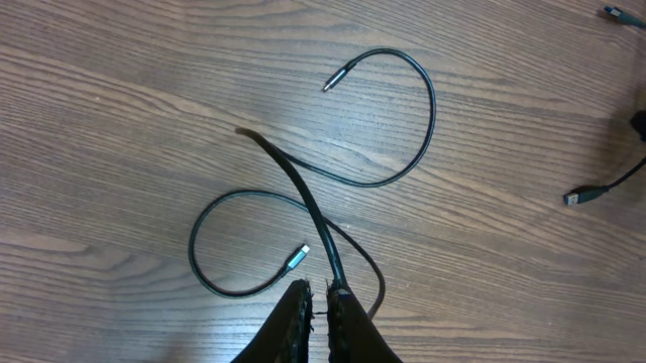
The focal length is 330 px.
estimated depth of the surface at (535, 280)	39.3 centimeters
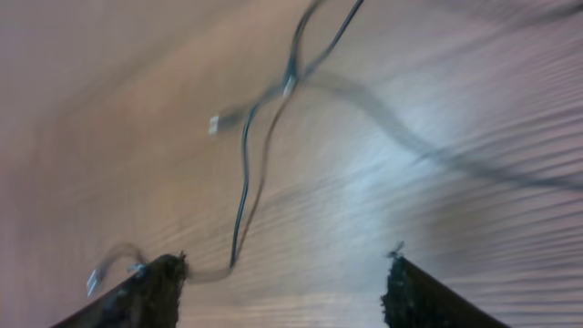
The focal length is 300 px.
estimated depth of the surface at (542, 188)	25.1 centimeters
